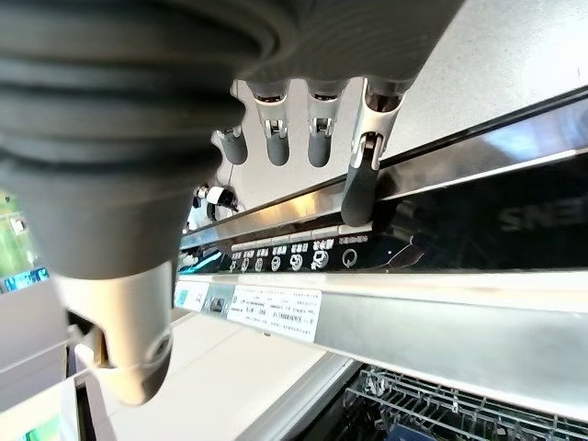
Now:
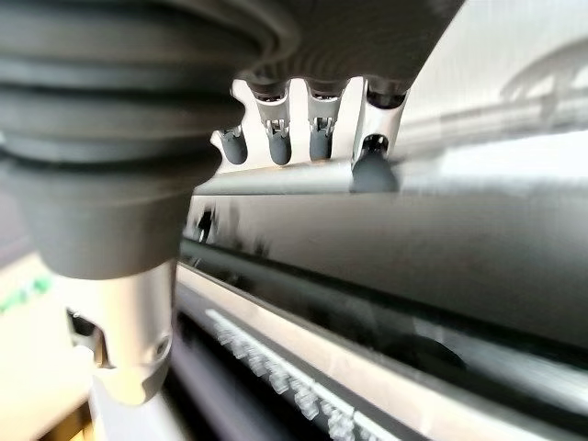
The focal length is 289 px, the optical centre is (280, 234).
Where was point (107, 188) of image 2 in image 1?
on the gripper
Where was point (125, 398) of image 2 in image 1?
on the gripper
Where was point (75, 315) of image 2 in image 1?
on the gripper
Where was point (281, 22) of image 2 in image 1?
on the gripper
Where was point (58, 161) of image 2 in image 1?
on the gripper
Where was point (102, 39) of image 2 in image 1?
on the gripper
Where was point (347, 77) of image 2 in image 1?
on the gripper
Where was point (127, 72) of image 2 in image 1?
on the gripper
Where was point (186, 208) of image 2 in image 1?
on the gripper
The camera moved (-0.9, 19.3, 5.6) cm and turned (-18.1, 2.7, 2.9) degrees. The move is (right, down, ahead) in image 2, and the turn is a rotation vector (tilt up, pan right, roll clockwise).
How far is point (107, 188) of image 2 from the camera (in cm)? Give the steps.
In image 1: it moves with the camera, so can't triangulate
Estimated depth ≈ 5.1 cm
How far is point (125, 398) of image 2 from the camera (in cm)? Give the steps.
In image 1: it moves with the camera, so can't triangulate
Estimated depth ≈ 9.2 cm
